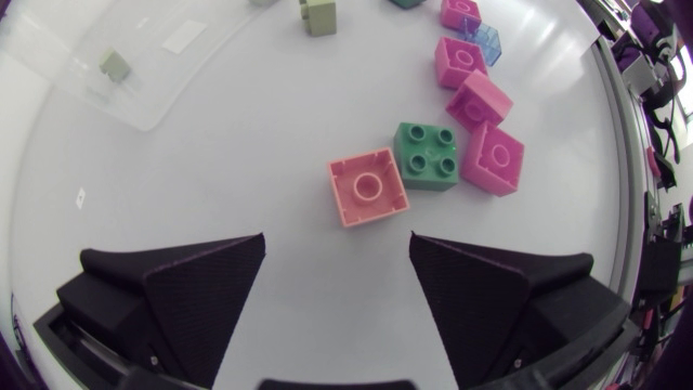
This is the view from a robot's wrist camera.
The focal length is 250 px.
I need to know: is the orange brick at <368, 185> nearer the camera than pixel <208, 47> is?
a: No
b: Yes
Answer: b
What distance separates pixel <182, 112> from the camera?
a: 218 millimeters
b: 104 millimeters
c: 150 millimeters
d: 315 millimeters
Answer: c
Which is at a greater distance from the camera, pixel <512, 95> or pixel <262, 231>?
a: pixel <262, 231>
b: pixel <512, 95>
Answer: b
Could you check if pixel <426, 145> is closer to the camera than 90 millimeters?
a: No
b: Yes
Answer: a
